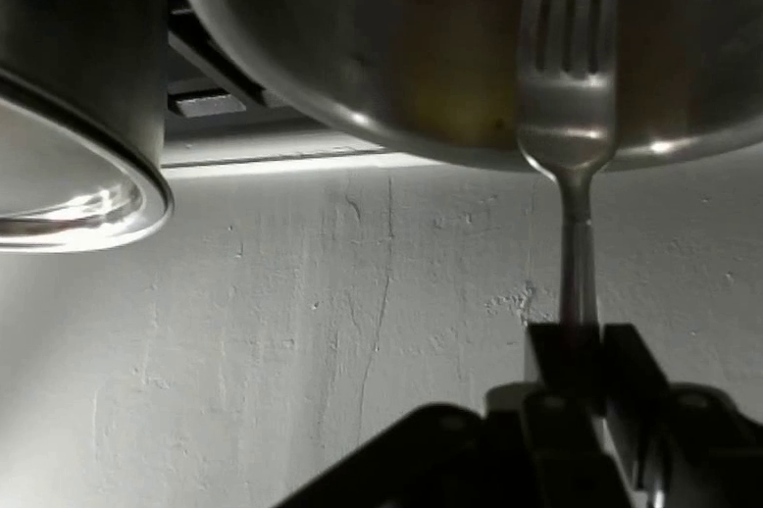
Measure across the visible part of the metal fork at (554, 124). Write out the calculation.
True size ≈ 2.5 cm
Edge pixels: (517, 124), (616, 126)
Size in the image = √((616 − 517)² + (126 − 124)²) = 99 px
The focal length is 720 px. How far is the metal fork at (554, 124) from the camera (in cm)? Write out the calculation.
Depth = focal length × true size / size in the image = 720 × 2.5 / 99 = 18.2 cm
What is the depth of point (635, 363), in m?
0.15
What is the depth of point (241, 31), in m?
0.16
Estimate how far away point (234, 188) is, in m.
0.50
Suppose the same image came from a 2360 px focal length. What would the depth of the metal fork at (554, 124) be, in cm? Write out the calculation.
Depth = focal length × true size / size in the image = 2360 × 2.5 / 99 = 59.6 cm
